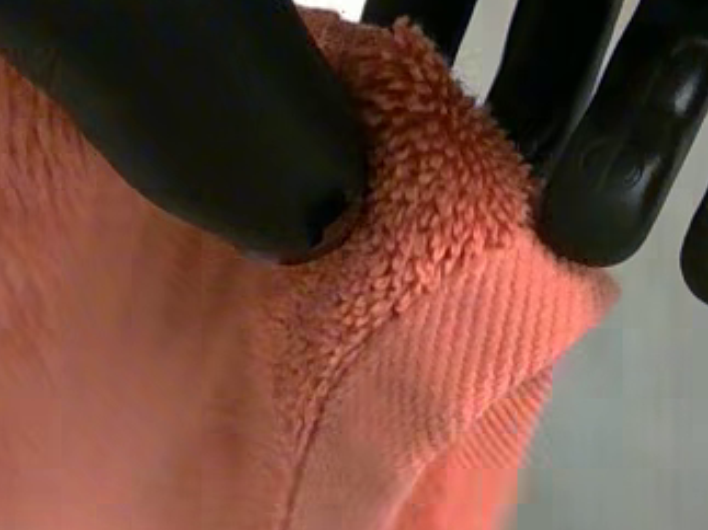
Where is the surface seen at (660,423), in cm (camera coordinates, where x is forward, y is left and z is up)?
(69.8, -25.8, -13.4)

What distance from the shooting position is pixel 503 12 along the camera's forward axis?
0.612 meters

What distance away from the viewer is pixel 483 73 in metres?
0.637

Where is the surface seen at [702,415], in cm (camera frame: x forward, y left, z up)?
(68.0, -28.7, -12.4)

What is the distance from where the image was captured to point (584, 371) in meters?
0.705

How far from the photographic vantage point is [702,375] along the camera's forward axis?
0.666m

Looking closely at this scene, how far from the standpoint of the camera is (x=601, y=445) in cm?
72.8

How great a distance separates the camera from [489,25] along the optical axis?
0.620 metres

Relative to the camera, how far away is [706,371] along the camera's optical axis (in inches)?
26.14

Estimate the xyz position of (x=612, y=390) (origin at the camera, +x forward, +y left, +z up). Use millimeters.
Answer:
(702, -217, -106)

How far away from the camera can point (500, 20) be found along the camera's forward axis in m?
0.615

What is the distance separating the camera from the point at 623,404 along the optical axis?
0.704 meters
